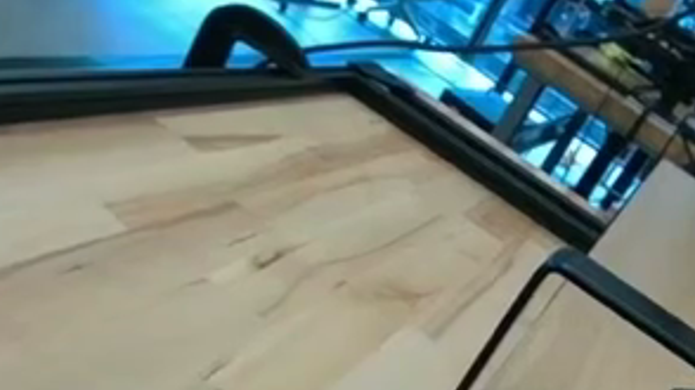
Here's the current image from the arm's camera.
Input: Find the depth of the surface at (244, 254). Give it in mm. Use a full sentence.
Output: The z-distance from the camera to the surface at (244, 254) is 434mm.
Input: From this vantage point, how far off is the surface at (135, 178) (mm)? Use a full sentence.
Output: The depth at the surface at (135, 178) is 453mm.
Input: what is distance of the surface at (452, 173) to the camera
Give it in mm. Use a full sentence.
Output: The distance from the camera to the surface at (452, 173) comes out to 734mm.
